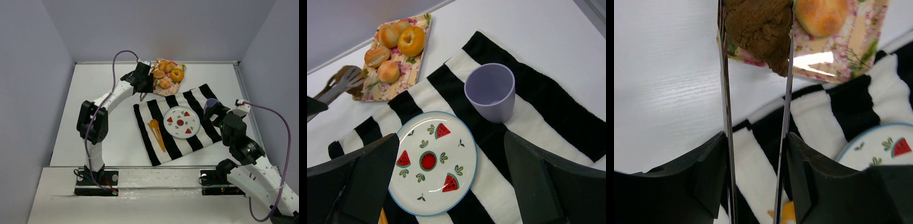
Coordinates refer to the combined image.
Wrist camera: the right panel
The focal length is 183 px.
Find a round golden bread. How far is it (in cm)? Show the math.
Position in the image: (822, 16)
Endpoints: (797, 18), (846, 18)
Span in the image = 846 - 797 = 49 px
True span ≈ 6.0 cm
Distance from the camera = focal length × true span / span in the image = 183 × 6.0 / 49 = 22.4 cm
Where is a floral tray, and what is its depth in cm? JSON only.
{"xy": [838, 61], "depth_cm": 25.8}
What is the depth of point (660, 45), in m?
0.23
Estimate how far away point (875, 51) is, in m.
0.25
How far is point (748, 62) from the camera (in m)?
0.23
